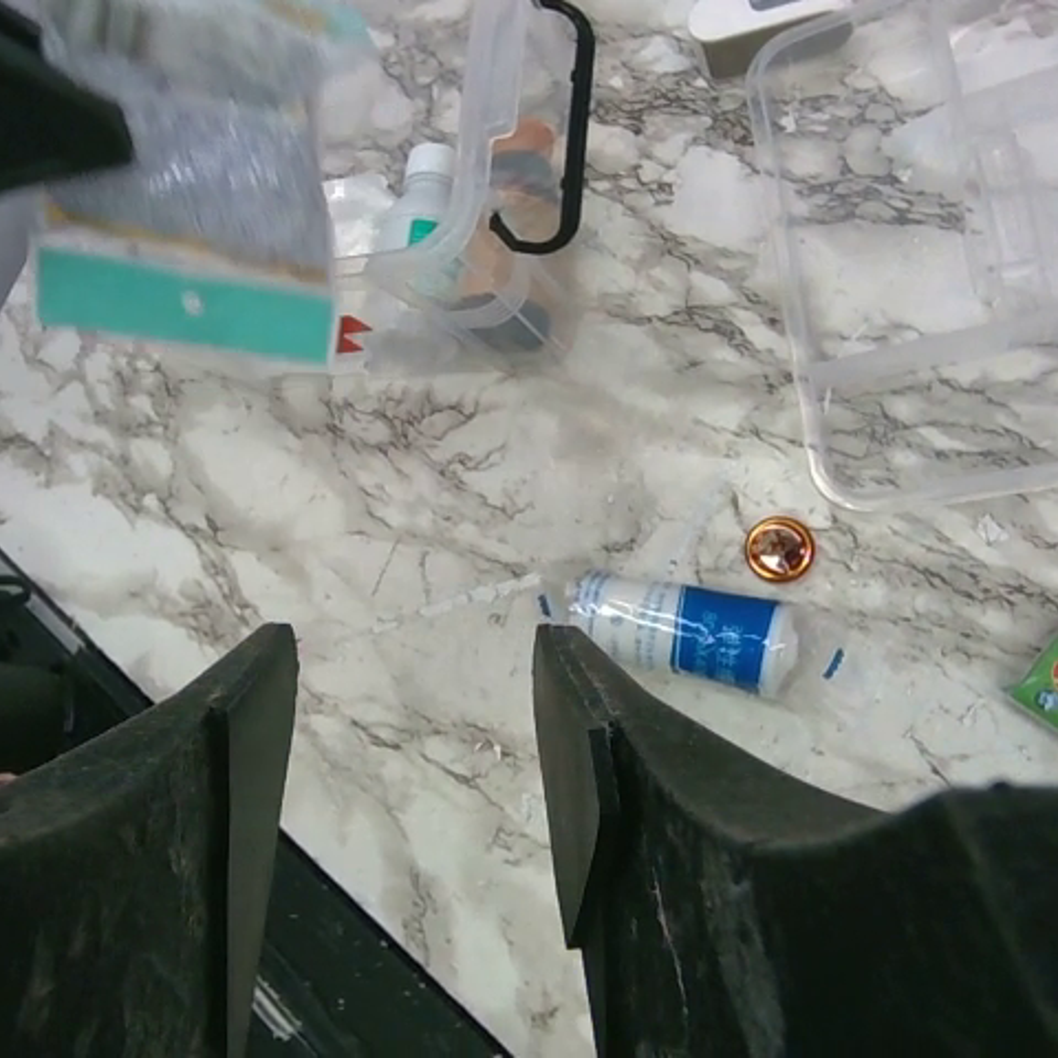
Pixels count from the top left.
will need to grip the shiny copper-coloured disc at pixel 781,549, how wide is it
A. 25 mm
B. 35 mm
A
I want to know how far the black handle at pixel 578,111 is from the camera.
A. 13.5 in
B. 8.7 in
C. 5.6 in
A
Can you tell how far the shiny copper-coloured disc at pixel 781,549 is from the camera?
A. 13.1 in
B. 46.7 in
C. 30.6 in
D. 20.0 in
A
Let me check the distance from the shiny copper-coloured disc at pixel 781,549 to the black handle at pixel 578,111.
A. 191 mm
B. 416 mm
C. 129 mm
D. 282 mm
A
